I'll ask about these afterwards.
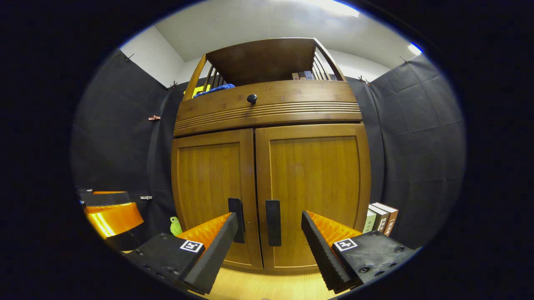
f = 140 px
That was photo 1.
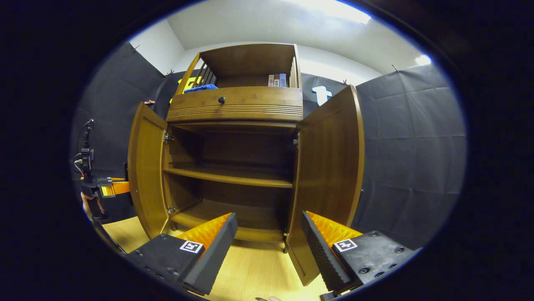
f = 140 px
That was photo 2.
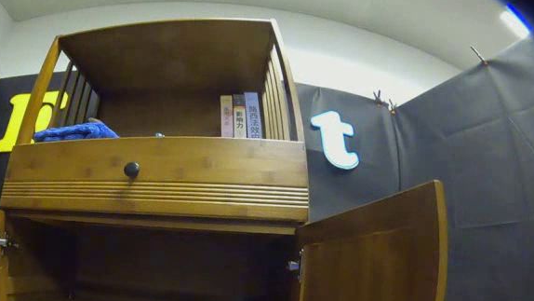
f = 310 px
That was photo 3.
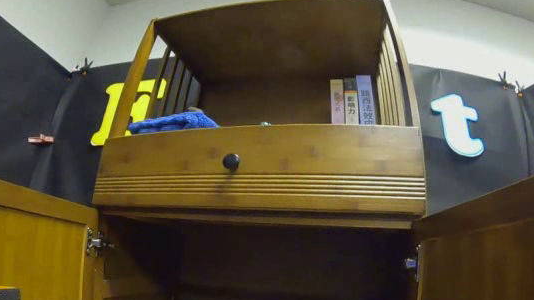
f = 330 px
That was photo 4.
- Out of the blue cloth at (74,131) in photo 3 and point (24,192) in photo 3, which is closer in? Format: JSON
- {"answer": "point (24,192) in photo 3"}
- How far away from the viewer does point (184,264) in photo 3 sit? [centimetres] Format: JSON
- {"answer_cm": 68.6}
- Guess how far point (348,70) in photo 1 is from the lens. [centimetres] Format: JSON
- {"answer_cm": 91.4}
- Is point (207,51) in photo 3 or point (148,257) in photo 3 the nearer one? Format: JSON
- {"answer": "point (148,257) in photo 3"}
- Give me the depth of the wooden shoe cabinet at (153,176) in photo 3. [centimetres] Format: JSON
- {"answer_cm": 44.5}
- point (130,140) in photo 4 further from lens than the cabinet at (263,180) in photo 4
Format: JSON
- {"answer": true}
